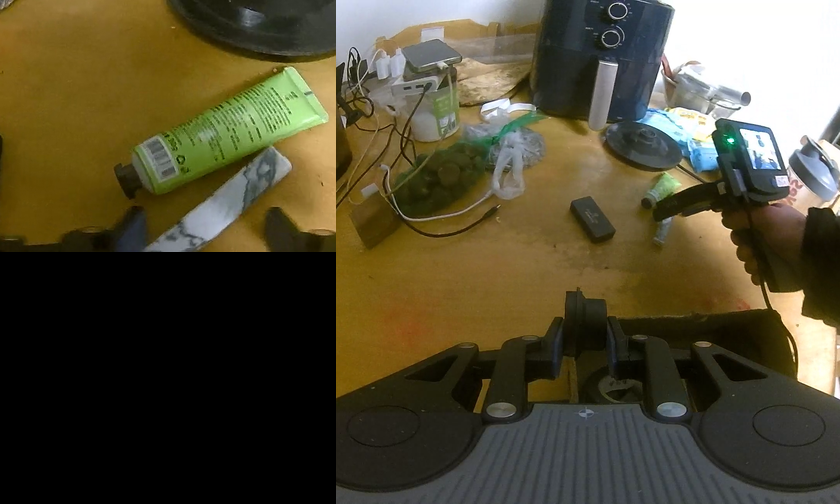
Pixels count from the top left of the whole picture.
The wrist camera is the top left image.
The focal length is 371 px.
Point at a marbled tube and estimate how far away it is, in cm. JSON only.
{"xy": [210, 227], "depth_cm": 16.5}
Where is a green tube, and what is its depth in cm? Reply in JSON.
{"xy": [225, 129], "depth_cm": 17.5}
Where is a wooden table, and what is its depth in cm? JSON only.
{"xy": [92, 59], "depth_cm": 21.9}
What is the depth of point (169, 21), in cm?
23.5
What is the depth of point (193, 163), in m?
0.166
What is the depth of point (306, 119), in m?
0.188
